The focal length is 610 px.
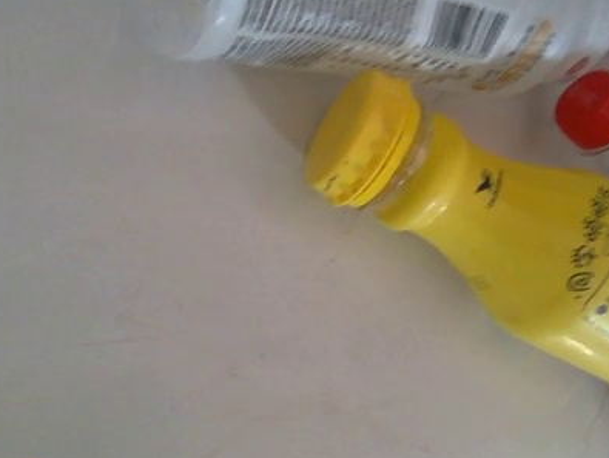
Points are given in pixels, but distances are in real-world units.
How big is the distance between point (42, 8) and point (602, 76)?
8.00 inches

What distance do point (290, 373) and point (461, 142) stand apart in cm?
9.2

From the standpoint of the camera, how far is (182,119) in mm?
190

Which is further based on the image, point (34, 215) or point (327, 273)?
point (327, 273)

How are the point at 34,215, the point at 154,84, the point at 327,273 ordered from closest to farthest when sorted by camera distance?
the point at 34,215 < the point at 154,84 < the point at 327,273

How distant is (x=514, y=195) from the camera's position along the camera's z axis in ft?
0.628

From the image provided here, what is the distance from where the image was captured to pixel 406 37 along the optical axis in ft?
0.573

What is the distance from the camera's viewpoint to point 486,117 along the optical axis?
0.259m

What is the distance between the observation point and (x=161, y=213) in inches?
7.17

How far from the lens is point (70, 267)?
0.167m

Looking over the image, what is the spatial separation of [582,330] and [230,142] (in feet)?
0.431

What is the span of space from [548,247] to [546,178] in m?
0.025

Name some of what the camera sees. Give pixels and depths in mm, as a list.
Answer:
- yellow bottle [580,290]: 189 mm

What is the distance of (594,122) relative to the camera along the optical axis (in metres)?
0.240

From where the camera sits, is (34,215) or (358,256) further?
(358,256)

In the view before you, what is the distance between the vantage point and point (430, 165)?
7.21 inches

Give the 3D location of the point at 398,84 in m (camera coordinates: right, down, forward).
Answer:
(0.028, -0.043, 0.183)

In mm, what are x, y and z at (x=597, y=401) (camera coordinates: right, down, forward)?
(139, 82, 273)
